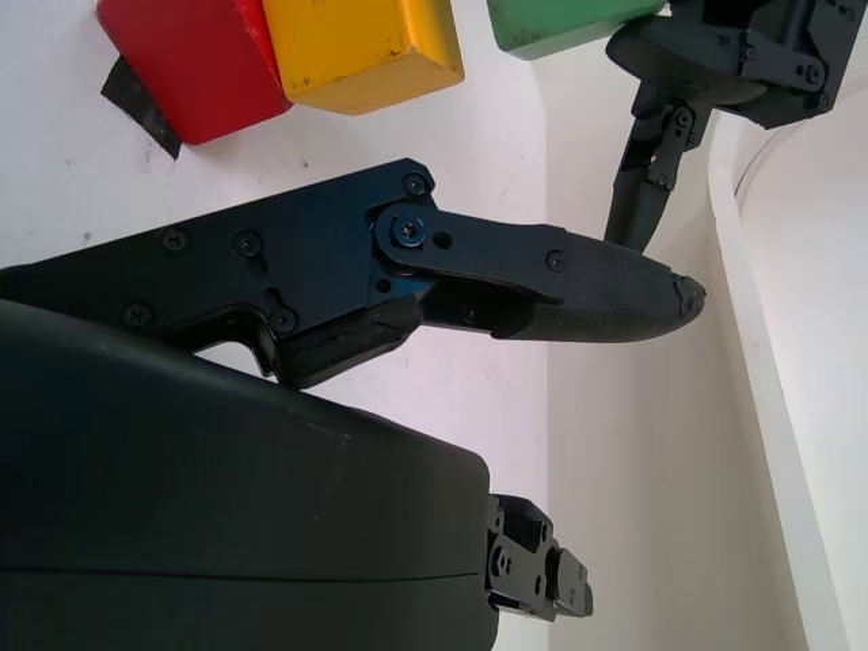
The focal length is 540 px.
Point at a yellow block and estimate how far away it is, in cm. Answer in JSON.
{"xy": [354, 57], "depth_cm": 15.2}
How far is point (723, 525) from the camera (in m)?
0.588
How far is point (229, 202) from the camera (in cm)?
20.3
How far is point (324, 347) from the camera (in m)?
0.083
